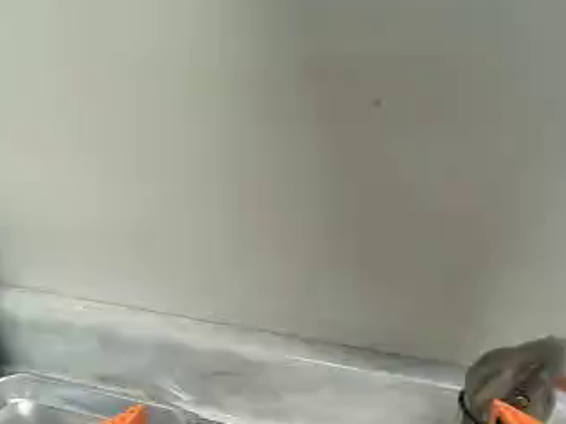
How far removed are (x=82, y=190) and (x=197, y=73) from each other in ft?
0.520

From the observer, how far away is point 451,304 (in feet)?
1.079

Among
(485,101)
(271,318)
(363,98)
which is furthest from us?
(271,318)

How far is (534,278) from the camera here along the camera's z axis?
0.984 feet

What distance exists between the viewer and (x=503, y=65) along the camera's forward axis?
0.873ft

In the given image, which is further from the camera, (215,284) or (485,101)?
(215,284)

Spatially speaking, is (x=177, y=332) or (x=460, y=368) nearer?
(x=460, y=368)

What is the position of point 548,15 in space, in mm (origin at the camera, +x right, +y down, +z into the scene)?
(143, -103, 251)

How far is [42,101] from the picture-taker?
381mm

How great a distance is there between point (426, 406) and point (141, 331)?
0.932 feet

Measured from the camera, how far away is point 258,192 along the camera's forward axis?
34.9cm

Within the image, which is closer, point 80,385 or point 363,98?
point 363,98

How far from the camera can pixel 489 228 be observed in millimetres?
299

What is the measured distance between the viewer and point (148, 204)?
1.272ft

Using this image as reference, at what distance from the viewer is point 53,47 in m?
0.360

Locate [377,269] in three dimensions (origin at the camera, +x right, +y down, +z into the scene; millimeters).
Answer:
(76, 47, 340)

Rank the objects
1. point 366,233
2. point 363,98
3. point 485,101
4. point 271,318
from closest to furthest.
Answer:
point 485,101 < point 363,98 < point 366,233 < point 271,318

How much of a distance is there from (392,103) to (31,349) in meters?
0.451

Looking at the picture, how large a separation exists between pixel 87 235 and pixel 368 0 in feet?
1.017

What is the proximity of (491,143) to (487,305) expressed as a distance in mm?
123

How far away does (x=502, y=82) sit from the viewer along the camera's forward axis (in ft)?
0.882

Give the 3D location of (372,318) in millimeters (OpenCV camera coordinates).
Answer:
(77, 92, 358)

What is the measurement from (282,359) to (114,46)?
0.273 metres
